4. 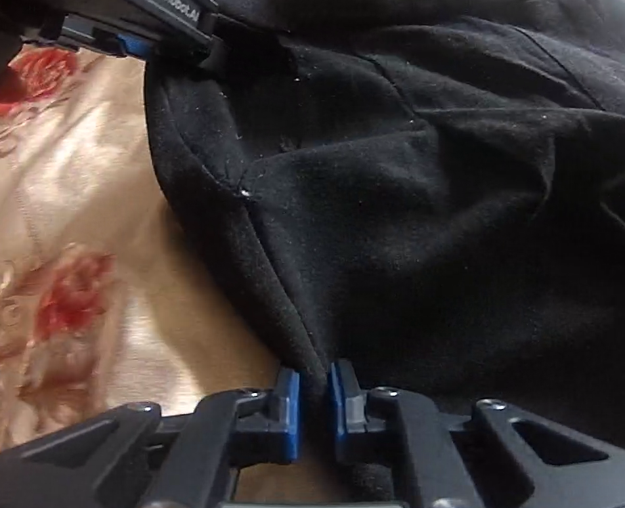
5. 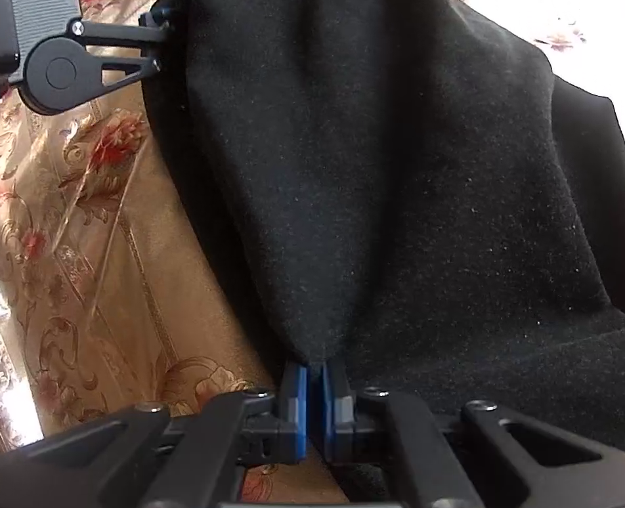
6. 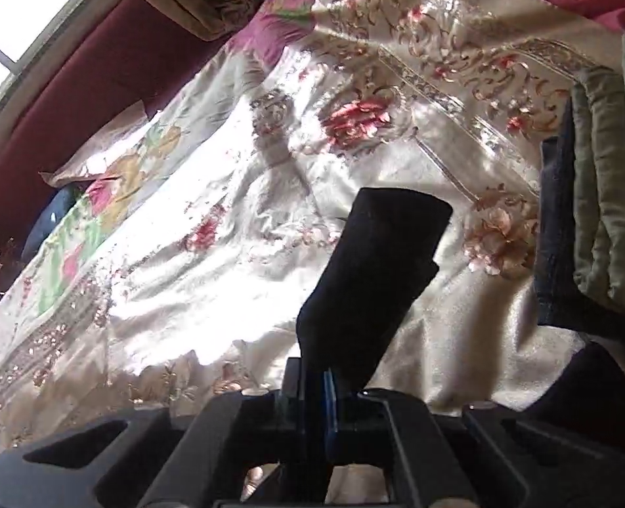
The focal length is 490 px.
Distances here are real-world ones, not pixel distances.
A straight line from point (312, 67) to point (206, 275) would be 346 mm long.
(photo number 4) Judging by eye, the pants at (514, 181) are 164 mm from the camera.
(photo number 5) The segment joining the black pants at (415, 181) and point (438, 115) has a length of 28 mm.
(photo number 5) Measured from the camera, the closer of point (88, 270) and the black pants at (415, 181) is the black pants at (415, 181).
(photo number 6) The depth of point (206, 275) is 603 mm.
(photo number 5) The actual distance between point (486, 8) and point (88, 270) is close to 314 mm.
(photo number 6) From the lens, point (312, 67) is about 694 mm away.
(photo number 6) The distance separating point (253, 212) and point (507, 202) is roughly 336 mm.
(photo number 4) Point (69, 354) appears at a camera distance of 201 mm.
